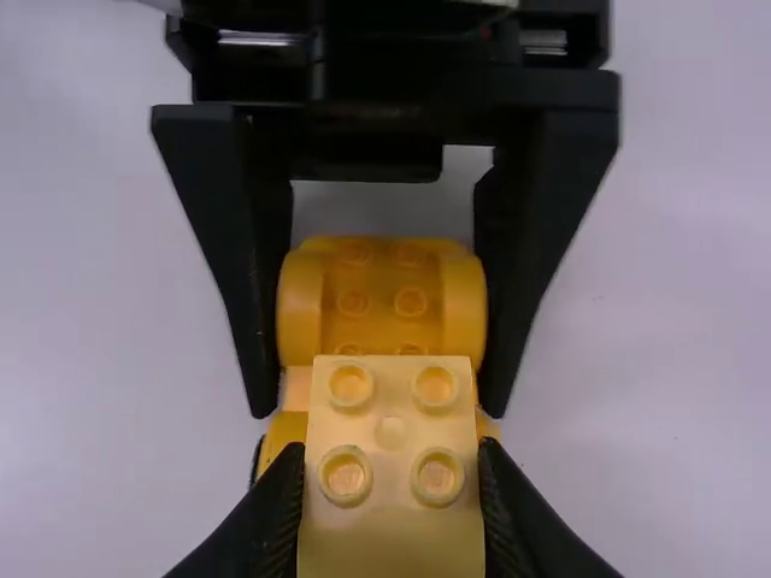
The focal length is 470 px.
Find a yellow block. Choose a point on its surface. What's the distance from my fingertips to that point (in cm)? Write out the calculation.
Where the fingertips would meet: at (390, 467), depth ≈ 9.5 cm
Yellow block: at (392, 484), depth ≈ 8.6 cm
Forward = object depth − fingertip depth = 8.6 − 9.5 = -0.9 cm
Right of the fingertips ≈ 0.0 cm
Down from the fingertips ≈ 0.0 cm
Distance = √(forward² + right² + down²) = √((-0.9)² + 0.0² + 0.0²) = 0.9 cm
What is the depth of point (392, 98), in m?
0.100
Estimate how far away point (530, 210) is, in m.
0.110
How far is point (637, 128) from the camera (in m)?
0.205
